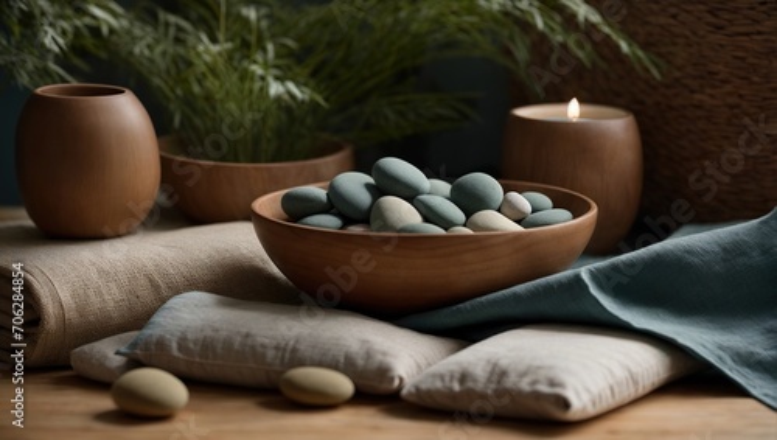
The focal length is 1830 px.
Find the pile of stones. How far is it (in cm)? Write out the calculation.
Pixel: (418, 204)
Edge pixels: (282, 198), (571, 213)
Size in pixels = √((571 − 282)² + (213 − 198)²) = 289 px
Real size ≈ 21.8 cm
Depth = focal length × real size ÷ size in pixels = 1830 × 21.8 ÷ 289 = 138.0 cm
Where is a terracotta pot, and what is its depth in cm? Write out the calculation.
Pixel: (238, 181)
Edge pixels: (163, 188), (353, 167)
Size in pixels = √((353 − 163)² + (188 − 167)²) = 191 px
Real size ≈ 16.3 cm
Depth = focal length × real size ÷ size in pixels = 1830 × 16.3 ÷ 191 = 156.2 cm
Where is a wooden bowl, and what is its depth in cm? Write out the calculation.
Pixel: (420, 255)
Edge pixels: (274, 261), (585, 246)
Size in pixels = √((585 − 274)² + (261 − 246)²) = 311 px
Real size ≈ 22.6 cm
Depth = focal length × real size ÷ size in pixels = 1830 × 22.6 ÷ 311 = 133.0 cm
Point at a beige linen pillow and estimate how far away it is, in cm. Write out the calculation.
Pixel: (280, 342)
Edge pixels: (121, 349), (460, 349)
Size in pixels = 460 − 121 = 339 px
Real size ≈ 23.9 cm
Depth = focal length × real size ÷ size in pixels = 1830 × 23.9 ÷ 339 = 129.0 cm
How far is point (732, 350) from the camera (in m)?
1.29
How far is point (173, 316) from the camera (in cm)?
131.9
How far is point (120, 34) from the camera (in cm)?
162.6
